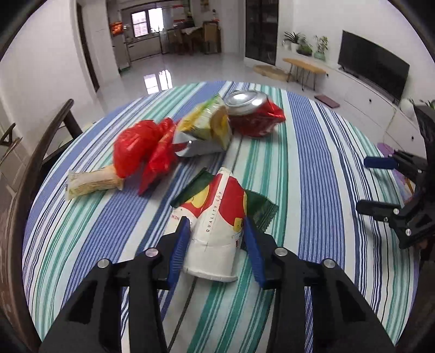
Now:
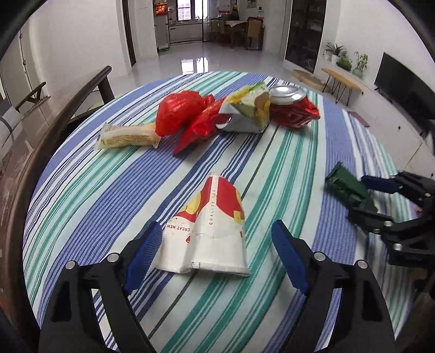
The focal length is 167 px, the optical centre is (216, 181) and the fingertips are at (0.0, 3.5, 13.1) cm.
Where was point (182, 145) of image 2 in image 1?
[145, 184]
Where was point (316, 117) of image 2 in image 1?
[281, 119]
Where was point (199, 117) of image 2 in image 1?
[156, 150]
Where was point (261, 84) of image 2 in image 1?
[216, 98]
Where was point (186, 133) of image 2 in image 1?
[147, 170]
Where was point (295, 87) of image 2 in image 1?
[254, 90]
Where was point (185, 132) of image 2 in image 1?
[146, 168]
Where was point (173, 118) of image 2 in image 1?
[130, 157]
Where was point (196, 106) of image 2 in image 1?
[151, 138]
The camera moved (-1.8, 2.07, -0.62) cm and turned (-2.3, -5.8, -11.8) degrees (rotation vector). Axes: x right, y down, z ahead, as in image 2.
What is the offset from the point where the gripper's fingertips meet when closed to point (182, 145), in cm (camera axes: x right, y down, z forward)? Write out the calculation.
In image 1: (145, 184)
Lens distortion: small
With the camera's turn undone = (145, 184) rotated by (2.3, 5.8, 11.8) degrees = (166, 165)
Parallax in y = 165 − 145 = 20 px
Pixels from centre = 165 − 181 = -16 px
Depth = (focal length × move down − pixels from centre × move ahead) ÷ parallax = (167 × 2.07 − (-16) × (-0.62)) ÷ 20 = (345.69 − 9.92) ÷ 20 = 335.77 ÷ 20 = 16.8 cm
Right of the camera ≈ -3.6 cm
Down from the camera ≈ -3.7 cm
From the fingertips = (right, down, depth) − fingertips = (-3.6, -3.7, 16.8) − (0.0, 3.5, 13.1) = (-3.6, -7.2, 3.7) cm
Would closing now pinch that exact spot? no
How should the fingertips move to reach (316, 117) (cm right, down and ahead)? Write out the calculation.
In image 1: (281, 119)
Lens distortion: too large to triangulate
Depth ≈ 18.3 cm
Right of the camera ≈ 13.3 cm
Down from the camera ≈ -8.7 cm
From the fingertips = (right, down, depth) − fingertips = (13.3, -8.7, 18.3) − (0.0, 3.5, 13.1) = (13.3, -12.2, 5.2) cm
Would closing now pinch that exact spot? no
